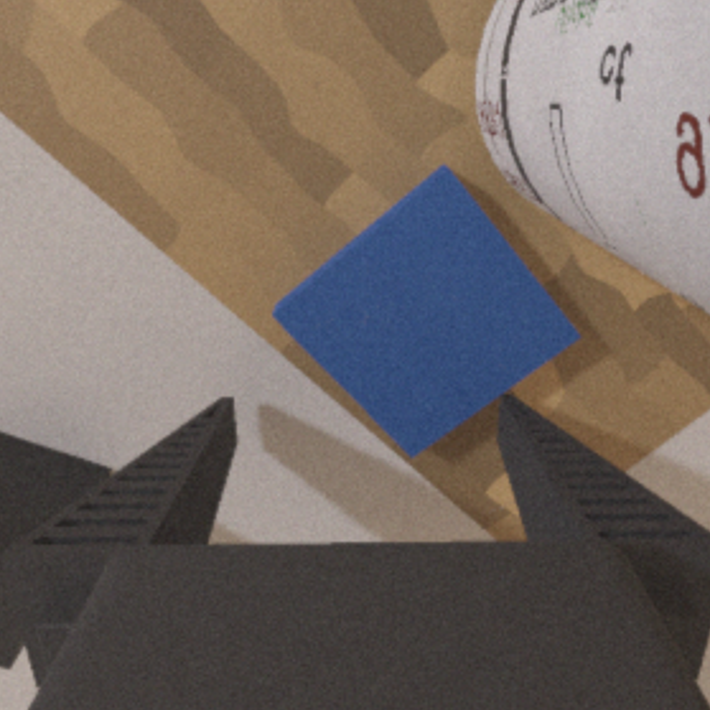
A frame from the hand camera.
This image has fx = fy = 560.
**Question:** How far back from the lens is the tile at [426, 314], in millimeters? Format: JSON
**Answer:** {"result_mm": 152}

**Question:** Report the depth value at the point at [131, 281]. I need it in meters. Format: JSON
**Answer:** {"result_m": 0.158}

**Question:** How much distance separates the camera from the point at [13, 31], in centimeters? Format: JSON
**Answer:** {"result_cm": 13.0}

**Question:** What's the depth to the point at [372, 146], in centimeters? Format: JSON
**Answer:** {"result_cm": 14.1}

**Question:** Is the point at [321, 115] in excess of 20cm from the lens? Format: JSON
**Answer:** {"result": false}

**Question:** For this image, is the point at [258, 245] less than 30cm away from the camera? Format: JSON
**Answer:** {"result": true}

